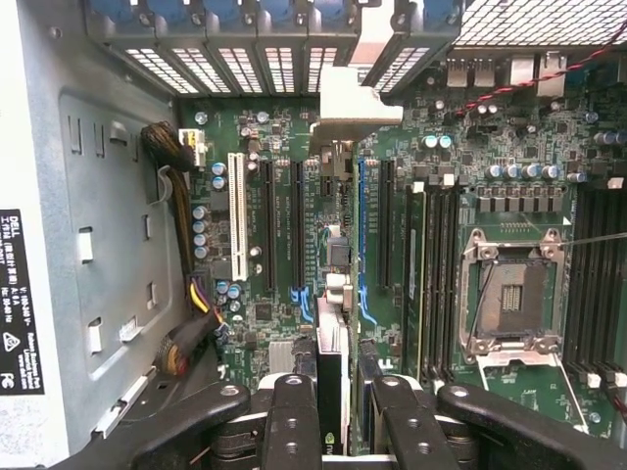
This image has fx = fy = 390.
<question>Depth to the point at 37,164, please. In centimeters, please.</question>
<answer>12.5</answer>
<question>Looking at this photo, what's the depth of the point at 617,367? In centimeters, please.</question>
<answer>28.5</answer>
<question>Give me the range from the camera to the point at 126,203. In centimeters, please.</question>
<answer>18.9</answer>
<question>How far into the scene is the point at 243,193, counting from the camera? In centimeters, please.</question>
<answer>25.7</answer>
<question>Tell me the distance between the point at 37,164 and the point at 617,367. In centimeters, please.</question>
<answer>37.6</answer>
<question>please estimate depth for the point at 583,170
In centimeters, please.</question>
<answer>27.2</answer>
